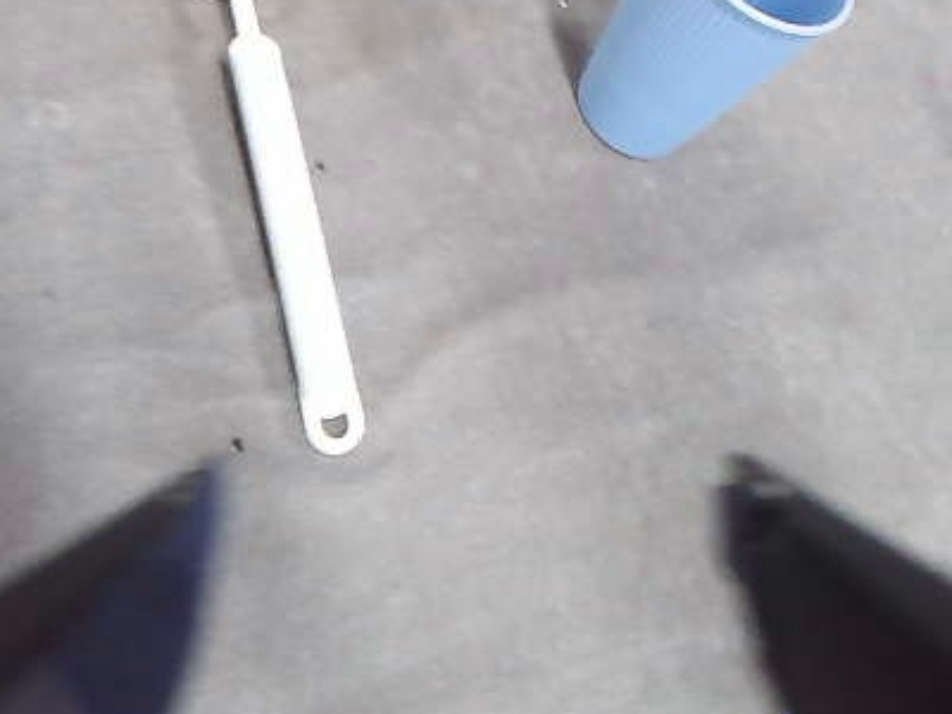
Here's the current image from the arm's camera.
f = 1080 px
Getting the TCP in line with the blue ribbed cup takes 8.8 cm right and 0.8 cm up.
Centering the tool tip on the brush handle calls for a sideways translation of 6.9 cm left.
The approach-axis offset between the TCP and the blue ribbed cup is 30.7 cm.
